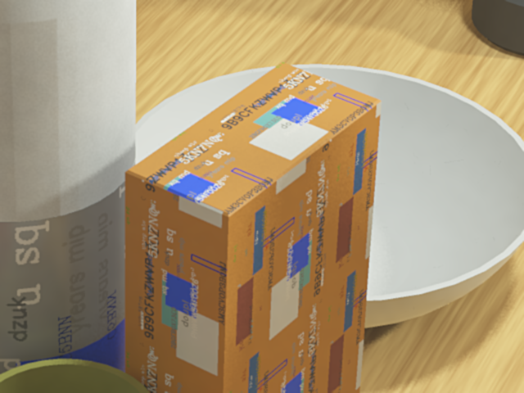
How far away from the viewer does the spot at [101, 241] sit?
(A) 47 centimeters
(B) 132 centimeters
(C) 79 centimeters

C

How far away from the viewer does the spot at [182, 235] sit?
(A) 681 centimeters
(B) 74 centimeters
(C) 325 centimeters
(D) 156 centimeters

B

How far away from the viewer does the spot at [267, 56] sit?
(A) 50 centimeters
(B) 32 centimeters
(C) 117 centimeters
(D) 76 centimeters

C

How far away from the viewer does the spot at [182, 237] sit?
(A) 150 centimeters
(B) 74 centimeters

B

